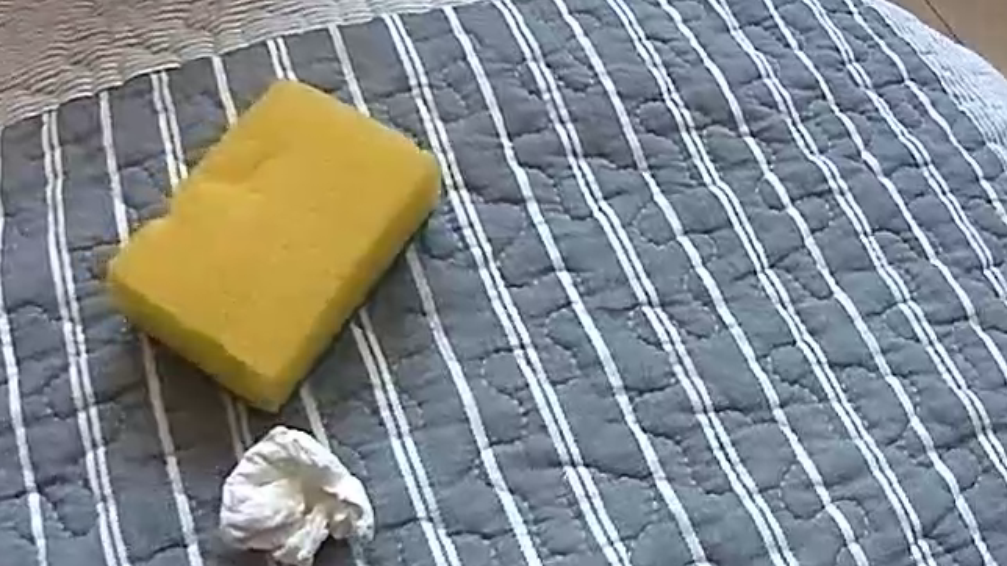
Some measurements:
Between the yellow sponge and the crumpled tissue, the tinier object in reality is the crumpled tissue.
In this shot, the vertical image direction of the yellow sponge with respect to the crumpled tissue is up.
